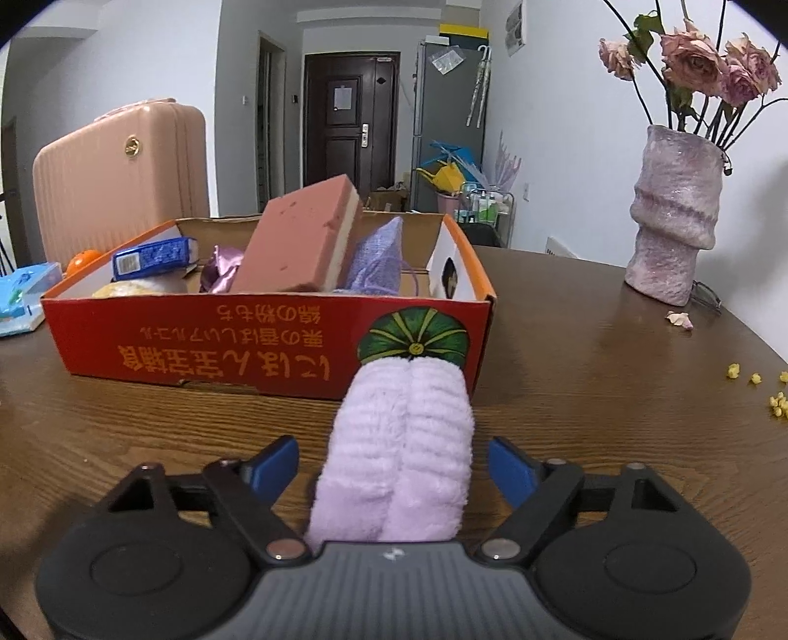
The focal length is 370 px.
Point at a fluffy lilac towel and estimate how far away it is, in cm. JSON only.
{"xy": [395, 478], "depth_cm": 11.8}
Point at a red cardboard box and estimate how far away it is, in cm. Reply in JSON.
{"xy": [302, 345], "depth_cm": 19.1}
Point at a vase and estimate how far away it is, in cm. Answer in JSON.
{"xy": [674, 209], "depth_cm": 33.2}
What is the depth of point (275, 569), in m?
0.049
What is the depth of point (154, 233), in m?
0.321
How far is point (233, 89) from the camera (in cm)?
208.7
